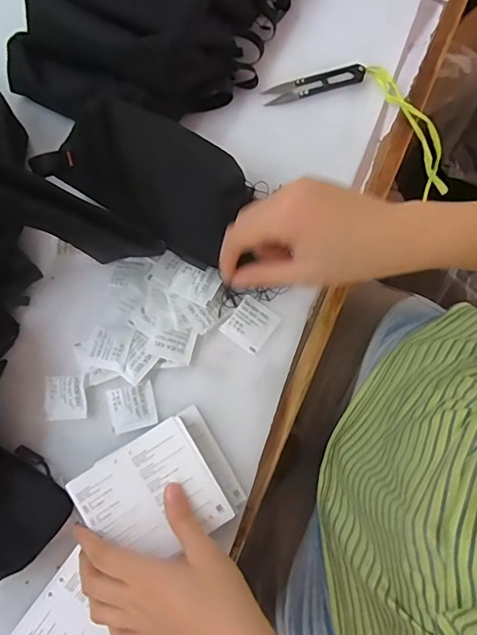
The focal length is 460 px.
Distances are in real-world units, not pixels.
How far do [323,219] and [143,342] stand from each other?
7.72 inches

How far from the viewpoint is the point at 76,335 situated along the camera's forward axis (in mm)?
418

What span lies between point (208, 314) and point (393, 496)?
0.682 feet

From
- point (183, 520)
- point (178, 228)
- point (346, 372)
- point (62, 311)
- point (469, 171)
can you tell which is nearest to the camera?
point (183, 520)

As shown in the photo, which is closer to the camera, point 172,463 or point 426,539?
point 426,539

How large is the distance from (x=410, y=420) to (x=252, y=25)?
1.359 ft

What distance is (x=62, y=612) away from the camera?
37.1 centimetres

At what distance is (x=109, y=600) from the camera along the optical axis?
32.5 cm

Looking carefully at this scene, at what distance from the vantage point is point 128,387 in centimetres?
40.3

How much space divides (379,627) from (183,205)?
0.360 m

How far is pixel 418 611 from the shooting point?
319 millimetres

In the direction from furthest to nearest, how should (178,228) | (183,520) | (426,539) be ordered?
(178,228), (183,520), (426,539)

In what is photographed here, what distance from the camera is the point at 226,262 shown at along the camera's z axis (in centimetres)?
34.1

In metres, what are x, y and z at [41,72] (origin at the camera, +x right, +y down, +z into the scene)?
(-0.185, -0.230, 0.434)

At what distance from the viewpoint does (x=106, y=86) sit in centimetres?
42.0

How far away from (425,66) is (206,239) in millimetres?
308

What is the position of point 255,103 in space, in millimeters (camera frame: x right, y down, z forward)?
(17, -214, 464)

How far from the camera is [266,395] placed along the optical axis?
0.408 m

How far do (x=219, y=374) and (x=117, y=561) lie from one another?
0.536ft

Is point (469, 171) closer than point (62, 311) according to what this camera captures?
No

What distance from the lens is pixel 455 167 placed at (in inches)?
33.74

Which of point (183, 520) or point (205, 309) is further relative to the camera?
point (205, 309)

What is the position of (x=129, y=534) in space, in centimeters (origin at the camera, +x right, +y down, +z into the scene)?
(-8.5, 16.9, 36.0)
